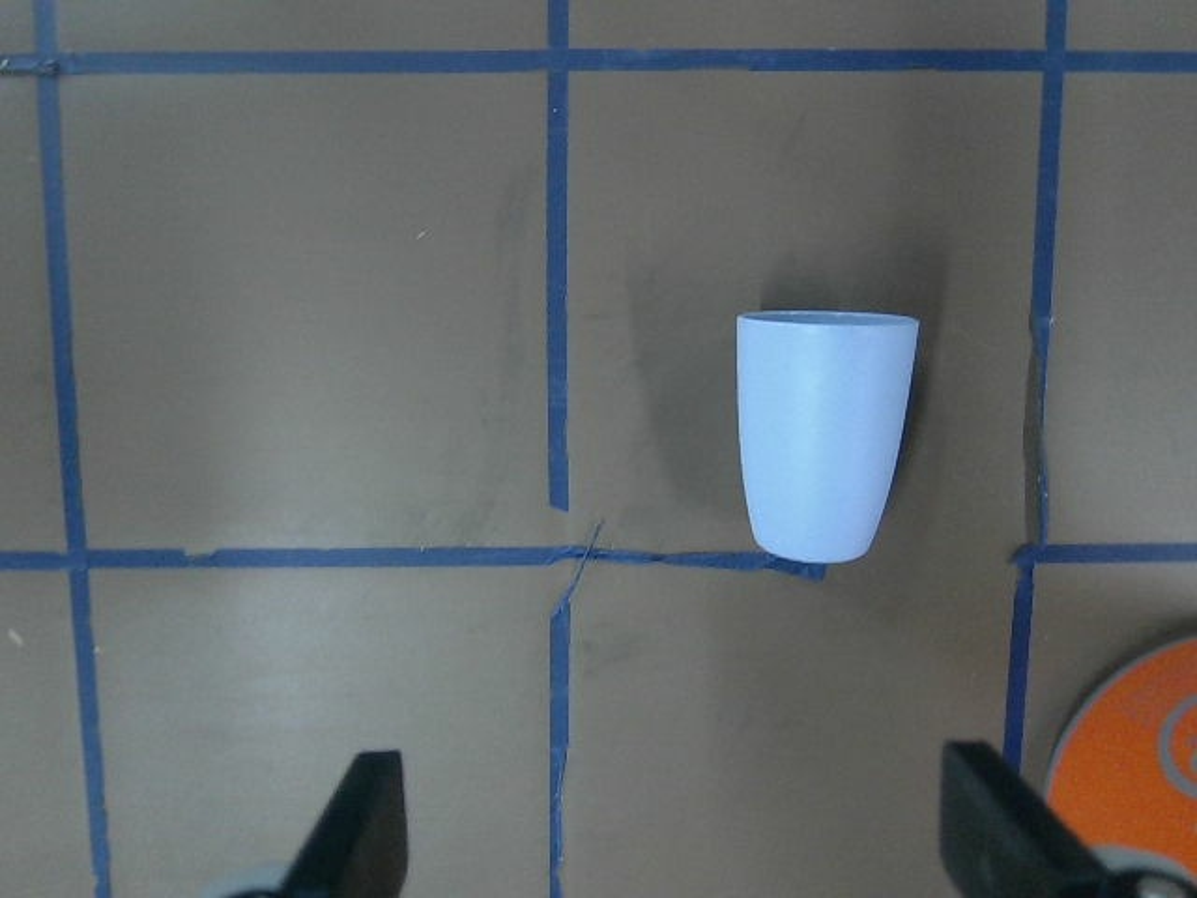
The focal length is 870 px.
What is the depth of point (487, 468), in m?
0.436
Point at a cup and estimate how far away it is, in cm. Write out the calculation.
Location: (820, 375)
Edge pixels: (739, 436), (900, 436)
Apparent size = 900 - 739 = 161 px
True size: about 6.9 cm
Distance from the camera = focal length * true size / apparent size = 870 * 6.9 / 161 = 37.3 cm
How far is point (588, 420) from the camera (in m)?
0.433
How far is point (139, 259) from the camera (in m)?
0.420
